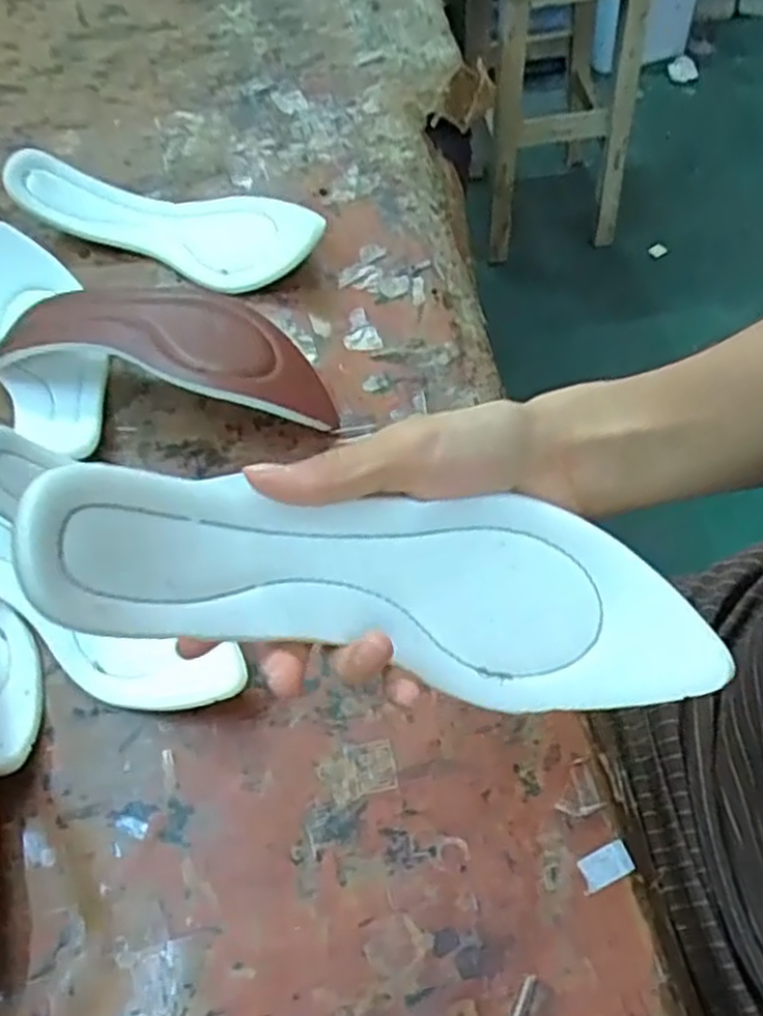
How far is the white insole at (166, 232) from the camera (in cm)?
58.9
